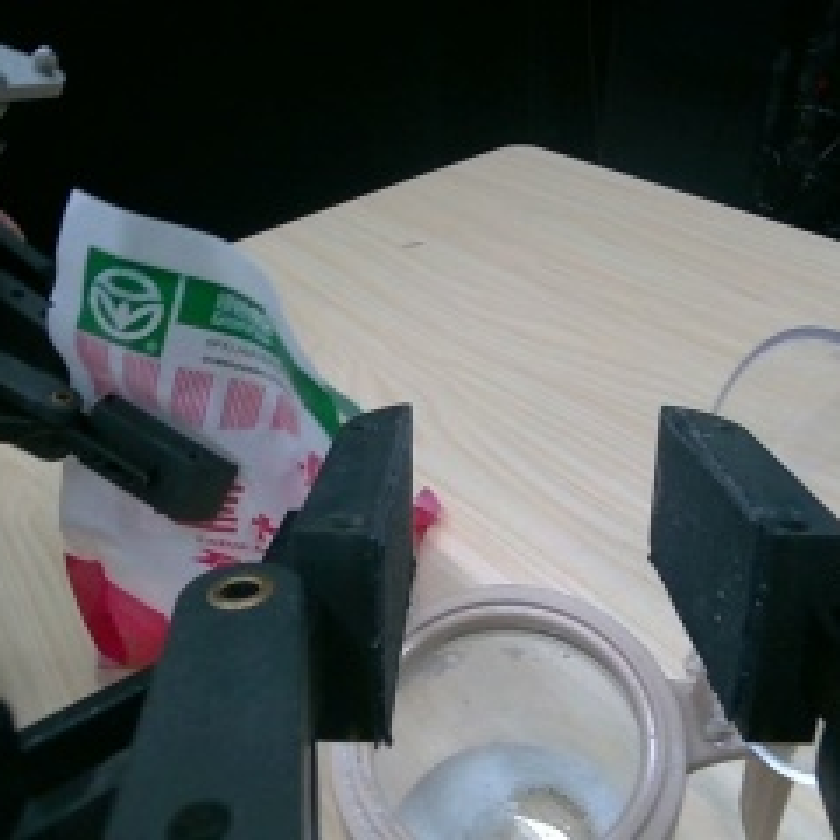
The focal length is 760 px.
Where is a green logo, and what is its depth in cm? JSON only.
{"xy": [131, 288], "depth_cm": 17.8}
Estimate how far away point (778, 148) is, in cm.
175.7
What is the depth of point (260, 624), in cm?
6.3
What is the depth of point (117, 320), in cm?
18.2
